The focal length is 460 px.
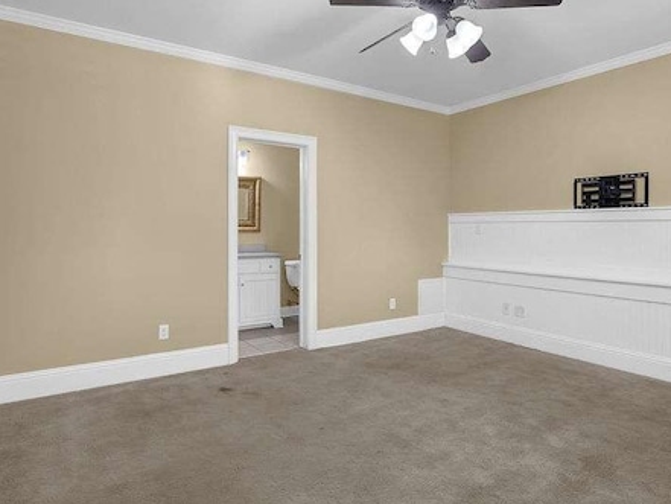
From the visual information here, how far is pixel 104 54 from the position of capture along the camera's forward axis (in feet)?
12.2

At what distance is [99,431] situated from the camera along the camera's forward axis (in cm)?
301

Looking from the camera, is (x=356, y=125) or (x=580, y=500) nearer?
(x=580, y=500)

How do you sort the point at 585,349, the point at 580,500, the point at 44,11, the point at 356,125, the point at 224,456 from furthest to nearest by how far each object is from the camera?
1. the point at 356,125
2. the point at 585,349
3. the point at 44,11
4. the point at 224,456
5. the point at 580,500

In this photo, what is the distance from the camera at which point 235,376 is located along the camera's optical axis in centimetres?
400

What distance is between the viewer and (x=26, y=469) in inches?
101

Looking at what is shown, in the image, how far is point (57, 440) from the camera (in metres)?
2.90

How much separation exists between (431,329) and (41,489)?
4.15 metres

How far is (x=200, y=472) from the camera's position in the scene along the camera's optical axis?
250 cm

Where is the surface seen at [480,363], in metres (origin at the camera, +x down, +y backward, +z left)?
(1.02, -4.27, -1.35)

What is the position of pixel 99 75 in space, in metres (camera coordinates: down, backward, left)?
(-1.42, -3.73, 1.87)

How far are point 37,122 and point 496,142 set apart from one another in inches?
175

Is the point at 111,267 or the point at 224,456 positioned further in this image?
the point at 111,267

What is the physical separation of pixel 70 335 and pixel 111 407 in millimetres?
705

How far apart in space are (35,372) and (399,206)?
3.77 metres

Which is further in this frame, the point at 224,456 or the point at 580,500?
the point at 224,456

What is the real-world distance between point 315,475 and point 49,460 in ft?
4.77

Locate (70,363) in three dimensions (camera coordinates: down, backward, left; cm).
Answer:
(84, -371, 201)

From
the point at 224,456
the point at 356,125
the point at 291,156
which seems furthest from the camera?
the point at 291,156

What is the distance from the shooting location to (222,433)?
295 cm

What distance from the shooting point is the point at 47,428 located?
306 centimetres

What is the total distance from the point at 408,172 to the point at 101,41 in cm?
337

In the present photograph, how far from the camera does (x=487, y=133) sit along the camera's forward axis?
5.34 m
